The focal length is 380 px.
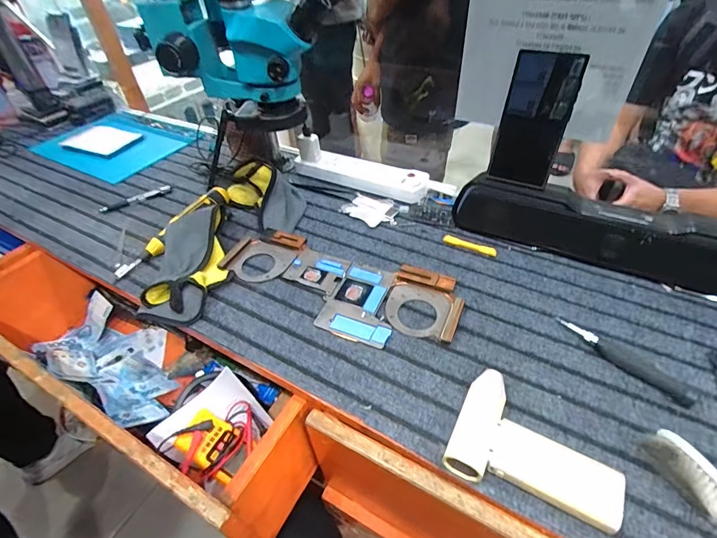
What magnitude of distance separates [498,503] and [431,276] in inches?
10.86

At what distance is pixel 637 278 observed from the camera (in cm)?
51.5

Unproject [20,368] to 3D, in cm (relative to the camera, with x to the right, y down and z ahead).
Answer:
(-42.1, 12.3, 47.4)

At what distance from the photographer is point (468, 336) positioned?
0.465 meters

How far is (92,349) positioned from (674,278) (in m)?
0.941

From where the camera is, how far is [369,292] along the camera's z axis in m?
0.520

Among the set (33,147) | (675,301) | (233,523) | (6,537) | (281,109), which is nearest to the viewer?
(233,523)

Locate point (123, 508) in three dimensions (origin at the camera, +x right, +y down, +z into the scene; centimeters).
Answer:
(-63.9, 65.2, 103.5)

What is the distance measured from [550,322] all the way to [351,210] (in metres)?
0.354

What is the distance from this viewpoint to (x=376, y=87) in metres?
1.095

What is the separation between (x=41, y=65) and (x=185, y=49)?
77.3 cm

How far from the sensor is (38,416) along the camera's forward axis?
3.184 ft

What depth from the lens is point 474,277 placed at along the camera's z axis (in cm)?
53.6

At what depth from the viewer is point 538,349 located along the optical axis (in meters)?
0.447

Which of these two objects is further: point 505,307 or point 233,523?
point 505,307

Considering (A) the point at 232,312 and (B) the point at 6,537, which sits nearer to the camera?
(A) the point at 232,312

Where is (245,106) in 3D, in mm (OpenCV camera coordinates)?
(-204, -293, 687)

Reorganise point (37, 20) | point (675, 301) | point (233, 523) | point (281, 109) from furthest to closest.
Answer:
point (37, 20), point (281, 109), point (675, 301), point (233, 523)

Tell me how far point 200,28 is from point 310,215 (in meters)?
0.329

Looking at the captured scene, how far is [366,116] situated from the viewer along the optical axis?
1166 mm

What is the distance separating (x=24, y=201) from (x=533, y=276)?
3.221 ft

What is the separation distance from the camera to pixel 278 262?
568 mm

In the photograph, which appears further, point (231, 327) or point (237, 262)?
point (237, 262)
